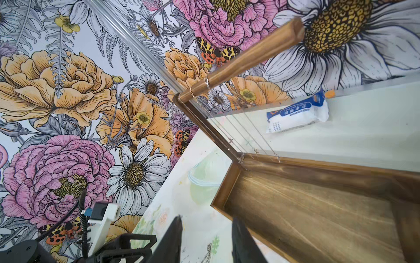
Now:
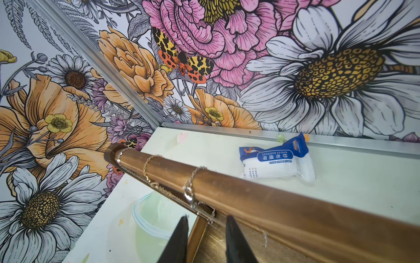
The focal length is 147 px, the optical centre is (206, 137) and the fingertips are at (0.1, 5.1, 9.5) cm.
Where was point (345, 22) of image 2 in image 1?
out of view
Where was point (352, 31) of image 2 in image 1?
out of view
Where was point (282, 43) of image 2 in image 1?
[284, 16]
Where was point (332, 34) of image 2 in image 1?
out of view
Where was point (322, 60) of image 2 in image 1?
[319, 17]
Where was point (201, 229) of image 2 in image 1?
[235, 172]
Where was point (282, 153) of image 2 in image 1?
[301, 105]
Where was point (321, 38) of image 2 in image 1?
[312, 1]
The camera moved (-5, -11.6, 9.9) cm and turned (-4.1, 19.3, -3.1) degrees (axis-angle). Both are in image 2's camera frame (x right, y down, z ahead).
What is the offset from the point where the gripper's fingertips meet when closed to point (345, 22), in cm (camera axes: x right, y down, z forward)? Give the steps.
In image 1: out of view, so can't triangulate
Depth: about 18.0 cm
Right of the camera: about 17.1 cm
Down from the camera: about -13.2 cm
From the fingertips = (right, down, depth) - fingertips = (17.1, -13.2, 18.0) - (0.1, 5.1, 9.5) = (17.0, -18.3, 8.5) cm
Between the fingers? no
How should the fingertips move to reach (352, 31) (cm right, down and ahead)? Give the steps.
In image 1: out of view, so can't triangulate
Depth: about 18.3 cm
Right of the camera: about 18.3 cm
Down from the camera: about -12.3 cm
From the fingertips = (right, down, depth) - fingertips = (18.3, -12.3, 18.3) - (0.1, 5.1, 9.5) = (18.2, -17.4, 8.8) cm
Between the fingers? no
